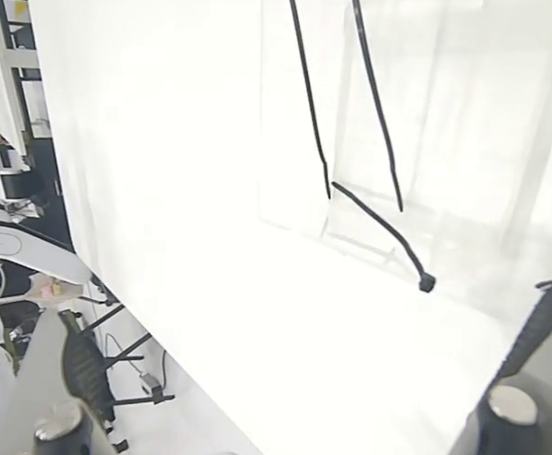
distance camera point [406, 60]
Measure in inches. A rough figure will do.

about 7 inches

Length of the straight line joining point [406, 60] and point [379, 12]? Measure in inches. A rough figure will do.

about 1 inch

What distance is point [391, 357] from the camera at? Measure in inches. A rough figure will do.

about 8 inches

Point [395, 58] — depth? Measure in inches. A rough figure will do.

about 7 inches

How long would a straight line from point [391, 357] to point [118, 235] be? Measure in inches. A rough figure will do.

about 16 inches

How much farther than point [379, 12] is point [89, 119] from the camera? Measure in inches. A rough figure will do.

about 14 inches

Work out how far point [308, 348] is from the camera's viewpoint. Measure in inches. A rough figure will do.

about 10 inches

